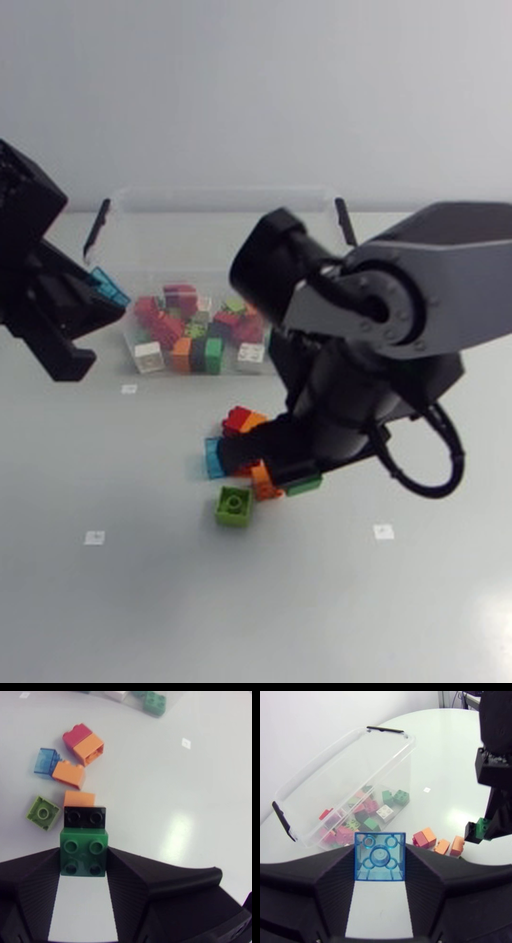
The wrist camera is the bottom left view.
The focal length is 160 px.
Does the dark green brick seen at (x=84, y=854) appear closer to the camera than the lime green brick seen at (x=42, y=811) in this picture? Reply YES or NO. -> YES
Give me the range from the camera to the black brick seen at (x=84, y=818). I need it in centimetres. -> 10.5 cm
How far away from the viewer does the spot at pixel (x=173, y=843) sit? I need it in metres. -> 0.211 m
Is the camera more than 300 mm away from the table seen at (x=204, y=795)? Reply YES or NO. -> NO
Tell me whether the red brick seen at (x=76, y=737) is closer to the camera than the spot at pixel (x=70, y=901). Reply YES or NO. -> YES
